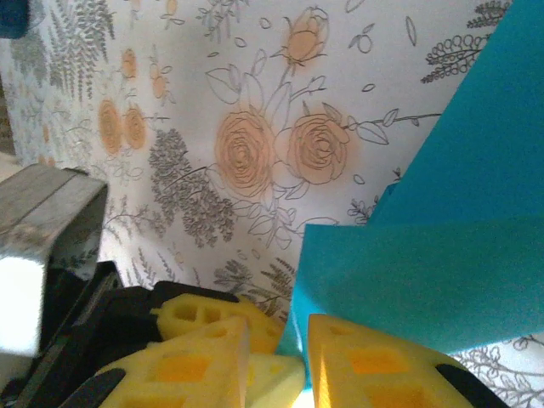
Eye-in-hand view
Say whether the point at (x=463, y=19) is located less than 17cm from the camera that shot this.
Yes

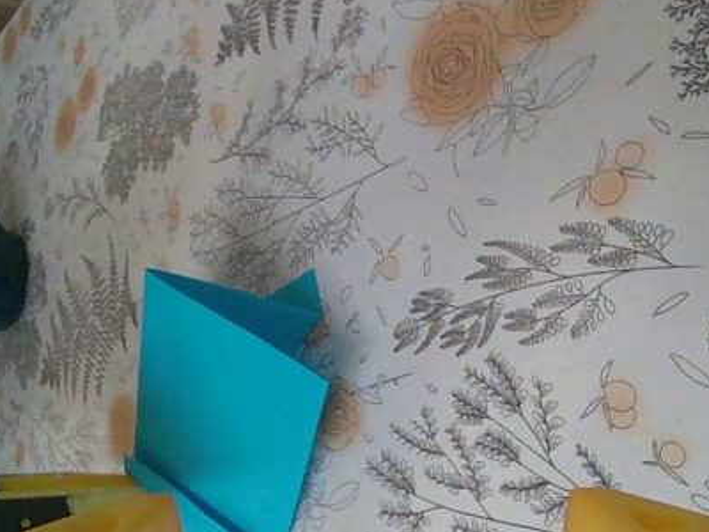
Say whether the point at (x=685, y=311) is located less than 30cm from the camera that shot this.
Yes

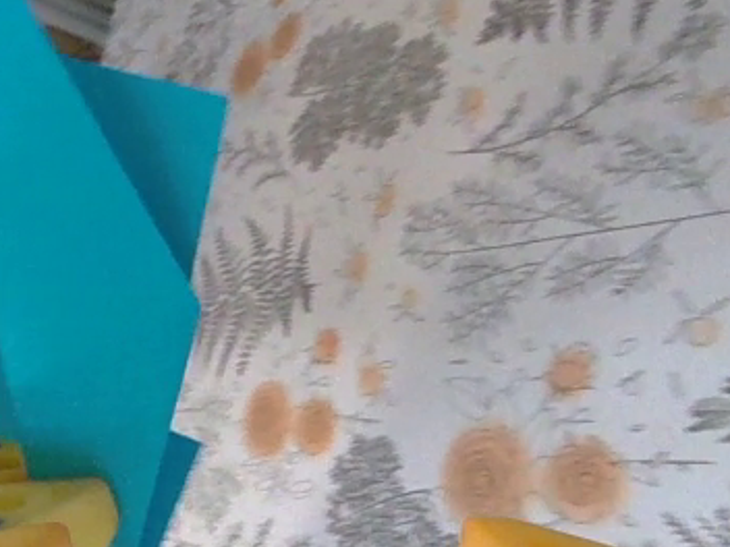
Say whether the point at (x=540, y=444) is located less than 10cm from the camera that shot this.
No

